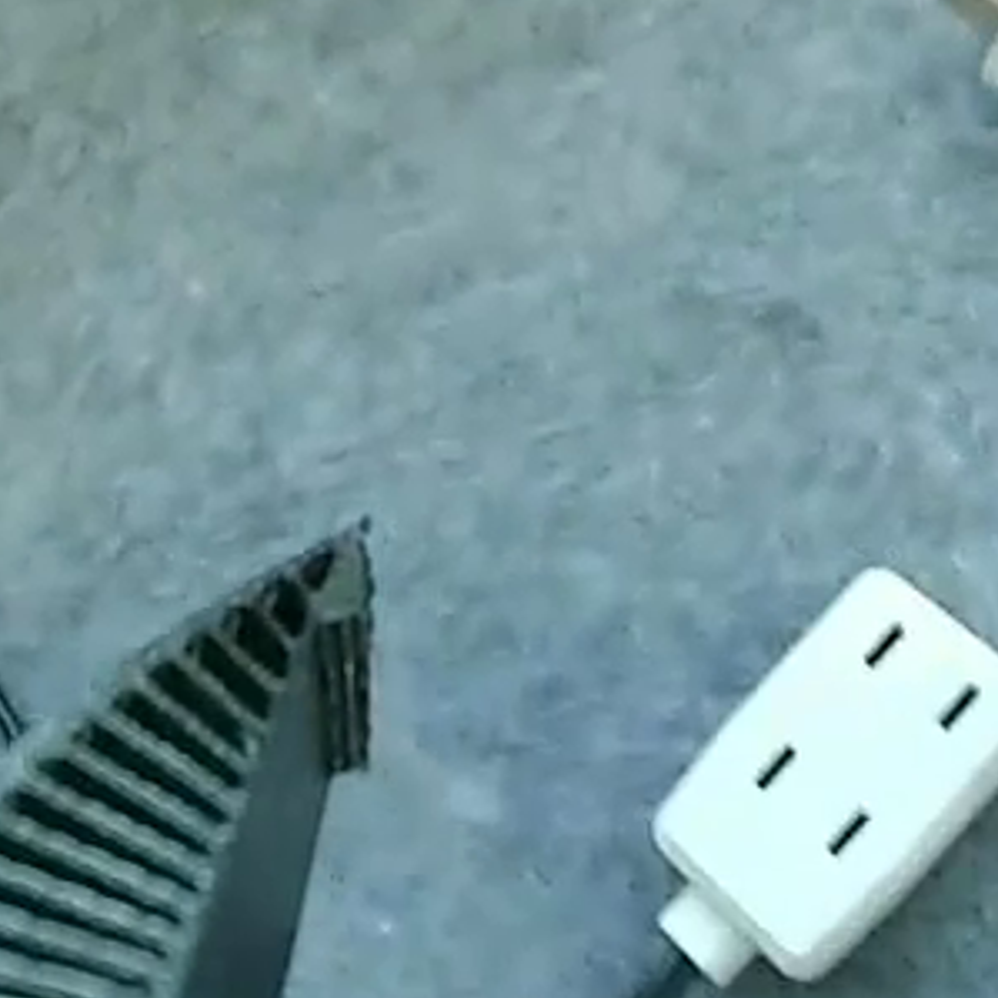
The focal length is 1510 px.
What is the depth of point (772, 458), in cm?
23.7
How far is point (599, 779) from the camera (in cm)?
22.4
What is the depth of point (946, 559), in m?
0.223
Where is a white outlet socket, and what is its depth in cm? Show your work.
Pixel: (839, 779)
Edge pixels: (686, 959), (969, 630)
Apparent span = √((969 - 686)² + (959 - 630)²) = 434 px
True span ≈ 5.7 cm
Distance from the camera = focal length × true span / apparent span = 1510 × 5.7 / 434 = 19.8 cm
